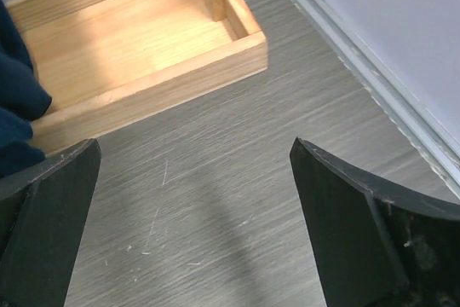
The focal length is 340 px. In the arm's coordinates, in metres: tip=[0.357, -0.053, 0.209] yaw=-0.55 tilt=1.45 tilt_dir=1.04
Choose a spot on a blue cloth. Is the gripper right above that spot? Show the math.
Blue cloth: at (5, 95)
Where the gripper would land: (236, 239)
Offset right in the image ≈ -0.189 m
Offset up in the image ≈ 0.106 m
Image right, in the arm's axes = (cos(yaw), sin(yaw)) = (cos(-0.55), sin(-0.55)) = (0.853, -0.523)
Image up, in the arm's axes = (-sin(yaw), cos(yaw)) = (0.523, 0.853)
Move = offset right × image right + offset up × image up = -0.189 × (0.853, -0.523) + 0.106 × (0.523, 0.853) = (-0.106, 0.189) m
Goal = tip + move = (0.357, -0.053) + (-0.106, 0.189) = (0.251, 0.136) m
Length of the move = √((-0.106)² + 0.189²) = 0.217 m
Lined up (within 0.02 m)? 0.217 ≥ 0.02, so no
